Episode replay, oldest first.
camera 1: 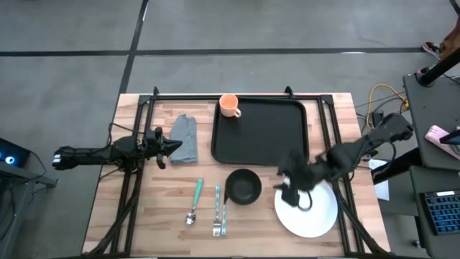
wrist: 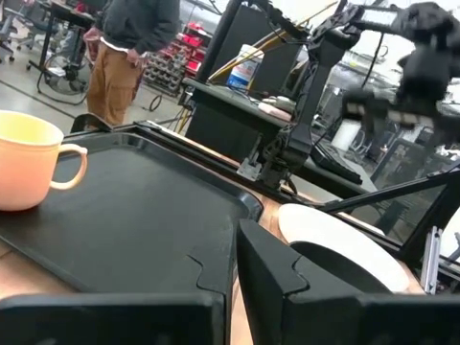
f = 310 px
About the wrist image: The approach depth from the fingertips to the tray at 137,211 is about 33.1 centimeters.
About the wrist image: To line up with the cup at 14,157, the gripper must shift left.
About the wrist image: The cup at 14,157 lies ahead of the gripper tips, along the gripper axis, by 20.1 centimeters.
